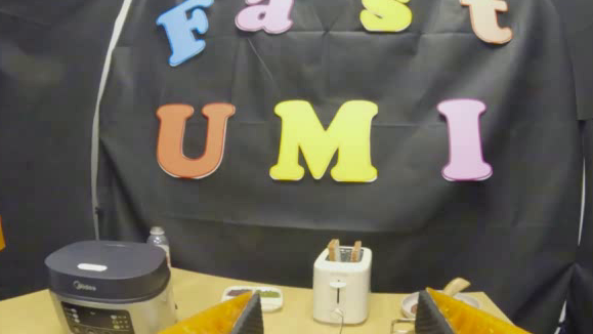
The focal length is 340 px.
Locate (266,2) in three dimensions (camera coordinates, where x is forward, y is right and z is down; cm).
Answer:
(115.6, -13.5, -73.7)

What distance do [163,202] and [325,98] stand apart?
68.4 cm

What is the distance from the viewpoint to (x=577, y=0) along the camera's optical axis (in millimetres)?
771

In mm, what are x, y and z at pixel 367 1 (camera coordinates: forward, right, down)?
(1127, 261, -744)

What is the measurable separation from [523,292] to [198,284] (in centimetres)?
106.3

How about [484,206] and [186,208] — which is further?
[186,208]

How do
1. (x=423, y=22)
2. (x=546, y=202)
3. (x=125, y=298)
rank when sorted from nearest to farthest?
(x=125, y=298), (x=546, y=202), (x=423, y=22)

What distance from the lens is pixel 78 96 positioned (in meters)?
1.05

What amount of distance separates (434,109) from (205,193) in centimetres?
83.0

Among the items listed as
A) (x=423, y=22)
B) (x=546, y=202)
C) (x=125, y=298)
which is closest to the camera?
(x=125, y=298)

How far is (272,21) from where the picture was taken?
3.749 feet

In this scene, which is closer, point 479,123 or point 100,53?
point 479,123

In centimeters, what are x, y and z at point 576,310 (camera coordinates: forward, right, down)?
(72.0, 94.9, 57.8)

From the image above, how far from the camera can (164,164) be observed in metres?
1.07

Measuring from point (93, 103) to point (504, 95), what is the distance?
58.39 inches

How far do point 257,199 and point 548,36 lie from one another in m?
1.32

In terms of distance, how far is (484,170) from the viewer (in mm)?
915

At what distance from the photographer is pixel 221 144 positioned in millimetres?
1092

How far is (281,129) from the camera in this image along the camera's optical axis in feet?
3.56

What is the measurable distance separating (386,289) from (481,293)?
0.31 m

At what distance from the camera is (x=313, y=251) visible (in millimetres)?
1018

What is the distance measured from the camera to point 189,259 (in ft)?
3.44

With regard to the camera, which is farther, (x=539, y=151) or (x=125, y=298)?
(x=539, y=151)
